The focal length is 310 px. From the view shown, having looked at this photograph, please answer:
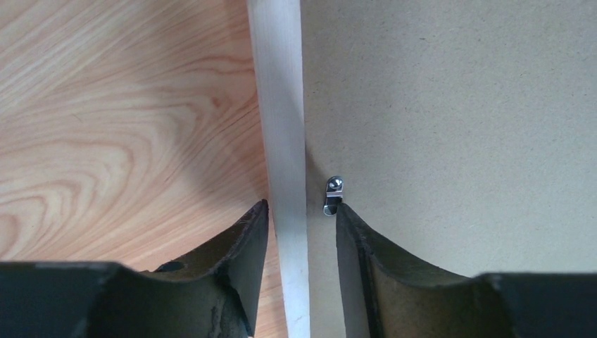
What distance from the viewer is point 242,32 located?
4.12 inches

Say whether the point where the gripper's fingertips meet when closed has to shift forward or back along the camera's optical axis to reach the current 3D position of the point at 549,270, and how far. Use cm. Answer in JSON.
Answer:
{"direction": "forward", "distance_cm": 7.3}

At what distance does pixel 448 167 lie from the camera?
5.80 inches

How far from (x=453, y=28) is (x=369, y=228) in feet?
0.25

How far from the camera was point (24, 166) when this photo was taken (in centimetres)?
12.4

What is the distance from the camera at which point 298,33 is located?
0.332 ft

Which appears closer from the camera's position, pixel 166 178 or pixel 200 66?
pixel 200 66

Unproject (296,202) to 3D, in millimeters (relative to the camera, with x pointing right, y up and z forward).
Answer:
(-3, -14, 138)

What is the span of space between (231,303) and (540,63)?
0.14 m

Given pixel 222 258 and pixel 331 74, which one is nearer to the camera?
pixel 222 258

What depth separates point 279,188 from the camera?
0.13 meters

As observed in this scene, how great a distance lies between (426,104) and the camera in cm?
12.5

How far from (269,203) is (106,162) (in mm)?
74

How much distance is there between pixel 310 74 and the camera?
0.11m

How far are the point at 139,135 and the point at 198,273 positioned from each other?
0.08m

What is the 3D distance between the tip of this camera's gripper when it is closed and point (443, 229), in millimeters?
89

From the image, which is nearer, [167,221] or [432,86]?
[432,86]

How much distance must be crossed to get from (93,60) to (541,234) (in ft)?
0.84

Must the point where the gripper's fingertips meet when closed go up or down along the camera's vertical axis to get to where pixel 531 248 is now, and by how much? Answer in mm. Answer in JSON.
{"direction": "down", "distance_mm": 34}

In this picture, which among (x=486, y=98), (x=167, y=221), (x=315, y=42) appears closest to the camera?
(x=315, y=42)

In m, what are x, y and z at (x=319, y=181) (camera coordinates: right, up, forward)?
(0.007, -0.004, 0.144)

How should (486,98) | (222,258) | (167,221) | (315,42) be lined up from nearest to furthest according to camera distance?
1. (222,258)
2. (315,42)
3. (486,98)
4. (167,221)

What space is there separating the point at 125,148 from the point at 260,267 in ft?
0.24

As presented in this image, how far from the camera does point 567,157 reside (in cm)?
15.4

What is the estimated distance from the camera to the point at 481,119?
0.13m

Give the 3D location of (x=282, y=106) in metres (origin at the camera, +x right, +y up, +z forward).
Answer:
(-0.008, 0.024, 0.114)

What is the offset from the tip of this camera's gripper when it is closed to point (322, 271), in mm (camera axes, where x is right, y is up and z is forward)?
(13, -46, 45)
